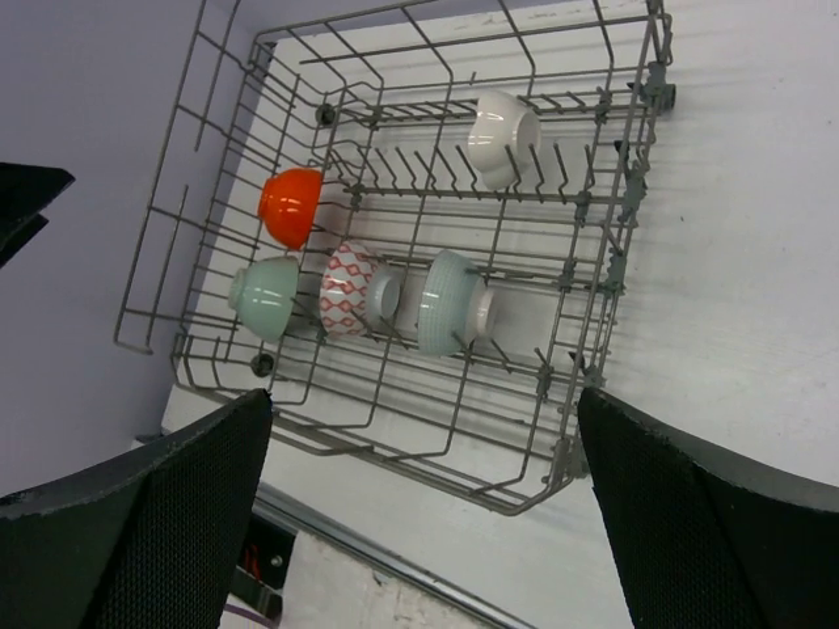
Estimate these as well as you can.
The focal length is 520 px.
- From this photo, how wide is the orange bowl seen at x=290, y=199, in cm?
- Best guess: 7.0 cm.
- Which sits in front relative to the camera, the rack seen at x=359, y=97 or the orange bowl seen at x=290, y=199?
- the orange bowl
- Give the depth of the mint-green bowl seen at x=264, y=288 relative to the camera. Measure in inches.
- It's roughly 24.6 in from the lens.
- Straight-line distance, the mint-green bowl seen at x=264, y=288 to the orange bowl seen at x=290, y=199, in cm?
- Estimated: 11.4 cm.
